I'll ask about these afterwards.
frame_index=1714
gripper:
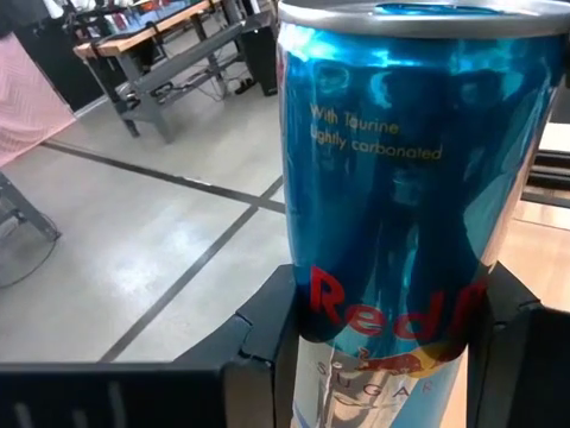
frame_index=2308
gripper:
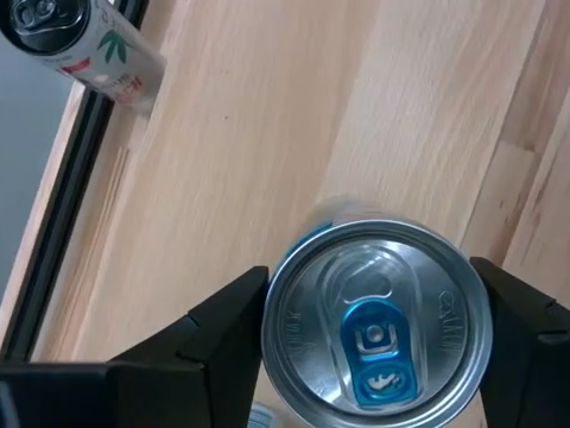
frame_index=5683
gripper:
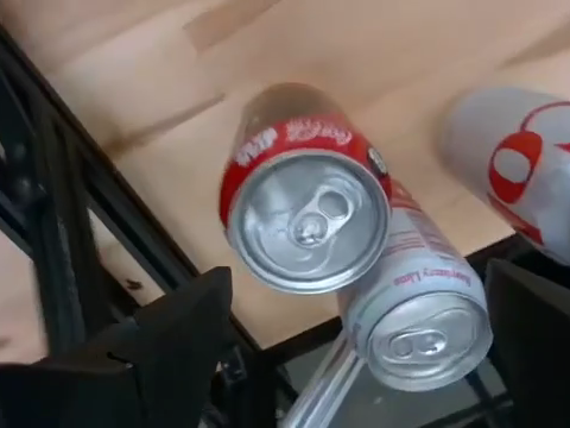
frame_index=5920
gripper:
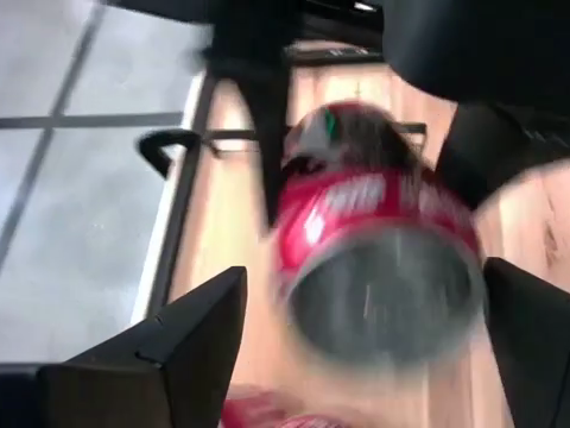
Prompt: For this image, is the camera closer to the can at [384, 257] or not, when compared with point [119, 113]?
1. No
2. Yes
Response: 2. Yes

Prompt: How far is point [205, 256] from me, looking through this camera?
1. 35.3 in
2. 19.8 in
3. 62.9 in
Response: 2. 19.8 in

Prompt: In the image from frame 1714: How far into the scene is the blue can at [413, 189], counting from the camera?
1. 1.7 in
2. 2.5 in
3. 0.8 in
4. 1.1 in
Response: 2. 2.5 in

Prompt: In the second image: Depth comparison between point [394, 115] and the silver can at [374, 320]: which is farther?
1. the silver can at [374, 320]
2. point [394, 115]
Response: 2. point [394, 115]

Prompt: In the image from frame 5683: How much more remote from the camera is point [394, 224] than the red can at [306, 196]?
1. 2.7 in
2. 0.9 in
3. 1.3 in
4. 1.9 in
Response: 1. 2.7 in

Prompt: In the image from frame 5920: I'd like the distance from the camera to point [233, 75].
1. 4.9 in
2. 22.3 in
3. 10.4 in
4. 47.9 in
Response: 1. 4.9 in

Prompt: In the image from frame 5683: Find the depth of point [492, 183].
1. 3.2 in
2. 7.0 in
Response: 2. 7.0 in

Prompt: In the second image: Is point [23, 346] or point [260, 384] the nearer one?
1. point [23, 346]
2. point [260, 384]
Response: 2. point [260, 384]

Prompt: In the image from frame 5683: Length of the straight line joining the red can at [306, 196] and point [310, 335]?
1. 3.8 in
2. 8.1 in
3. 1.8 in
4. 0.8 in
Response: 2. 8.1 in

